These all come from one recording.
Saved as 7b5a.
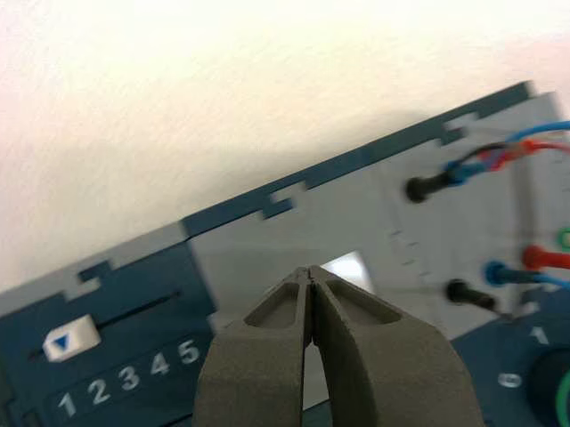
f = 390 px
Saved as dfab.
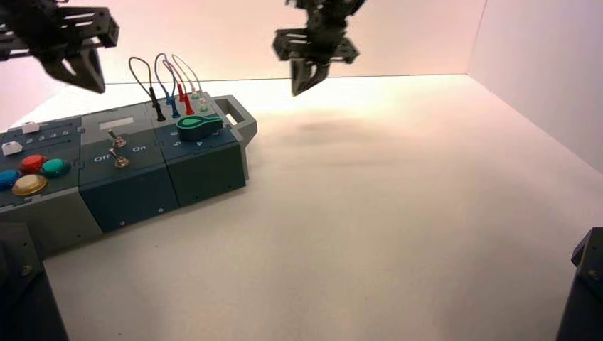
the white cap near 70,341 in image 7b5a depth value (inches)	6.9
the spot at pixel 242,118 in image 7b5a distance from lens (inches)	11.0
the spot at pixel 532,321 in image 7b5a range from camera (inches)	8.0
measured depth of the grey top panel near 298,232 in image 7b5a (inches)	7.6
